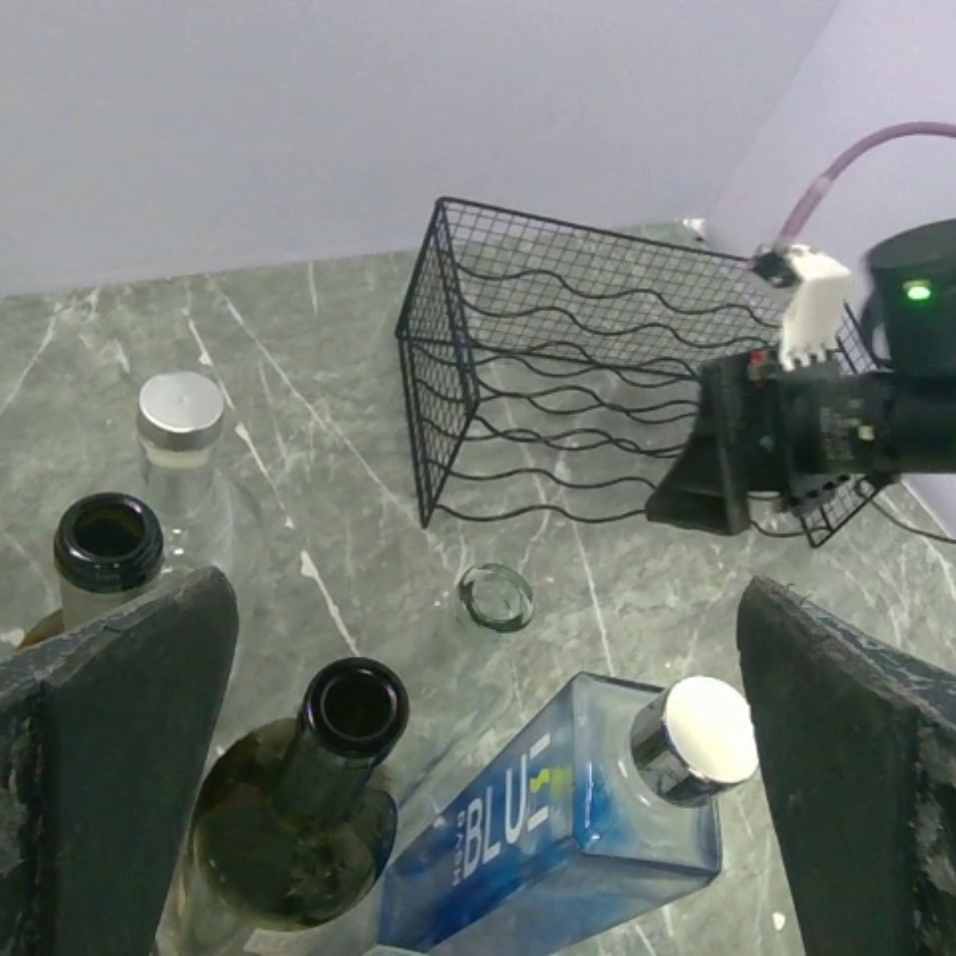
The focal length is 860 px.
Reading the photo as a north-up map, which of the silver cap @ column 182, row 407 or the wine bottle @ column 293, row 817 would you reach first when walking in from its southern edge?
the wine bottle

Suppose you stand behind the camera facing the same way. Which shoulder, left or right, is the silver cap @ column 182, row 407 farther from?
right

